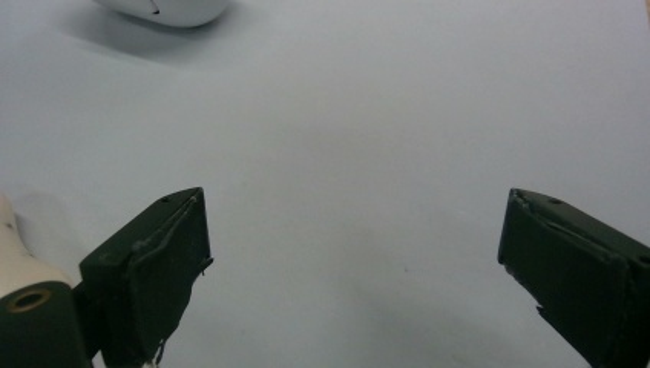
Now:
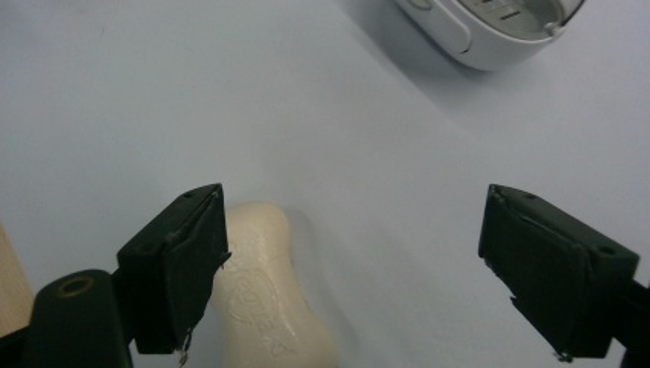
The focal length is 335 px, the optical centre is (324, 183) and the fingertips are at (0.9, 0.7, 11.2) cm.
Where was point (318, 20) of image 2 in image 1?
[45, 48]
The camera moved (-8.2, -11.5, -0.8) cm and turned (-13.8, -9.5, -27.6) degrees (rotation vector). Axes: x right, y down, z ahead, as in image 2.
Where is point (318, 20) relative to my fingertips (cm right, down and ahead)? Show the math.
In image 1: (45, 48)
Lens distortion: small
With the camera's turn undone = (45, 48) rotated by (13.8, 9.5, 27.6) degrees = (203, -151)
Parallax in y = -151 - 20 = -171 px
Pixels from centre = -151 - 183 = -334 px
Depth = (focal length · move down - pixels from centre · move ahead) / parallax = (335 · (-11.5) - (-334) · (-0.8)) / (-171) = (-3852.5 - 267.2) / (-171) = -4119.7 / (-171) = 24.1 cm
Right of the camera = (x - centre x) · depth / focal length = (318 - 324) · 24.1 / 335 = -0.4 cm
Down from the camera = (y - centre y) · depth / focal length = (20 - 183) · 24.1 / 335 = -11.7 cm
Offset = (right, down, depth) - fingertips = (-0.4, -11.7, 24.1) - (0.9, 0.7, 11.2) = (-1.3, -12.4, 12.9) cm
Between the fingers? no
